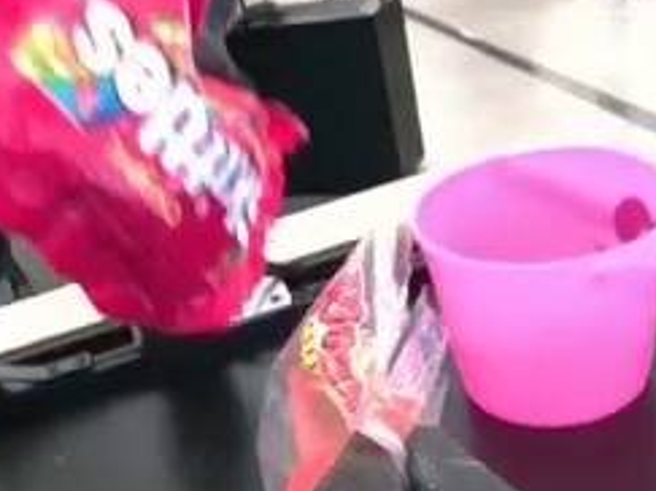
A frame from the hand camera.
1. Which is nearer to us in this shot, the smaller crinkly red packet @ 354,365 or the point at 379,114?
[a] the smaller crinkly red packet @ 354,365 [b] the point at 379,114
a
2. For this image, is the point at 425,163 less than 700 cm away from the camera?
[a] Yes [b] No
a
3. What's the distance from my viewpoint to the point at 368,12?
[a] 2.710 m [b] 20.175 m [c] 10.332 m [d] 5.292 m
a
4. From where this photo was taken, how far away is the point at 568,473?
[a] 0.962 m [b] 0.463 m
b
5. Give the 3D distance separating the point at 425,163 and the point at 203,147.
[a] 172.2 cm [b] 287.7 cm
b
